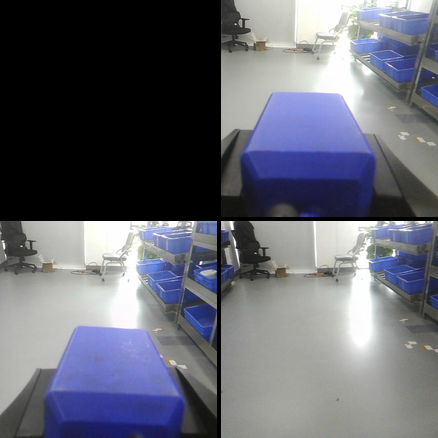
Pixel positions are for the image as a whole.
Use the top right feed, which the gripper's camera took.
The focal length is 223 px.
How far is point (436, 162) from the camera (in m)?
1.65
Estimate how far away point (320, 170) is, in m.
0.07
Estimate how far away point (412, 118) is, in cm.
215.8
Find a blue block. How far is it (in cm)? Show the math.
Pixel: (307, 158)
Edge pixels: (242, 154), (373, 154)
Apparent size = 373 - 242 = 131 px
Physical size ~ 4.2 cm
Depth = focal length * physical size / apparent size = 223 * 4.2 / 131 = 7.1 cm
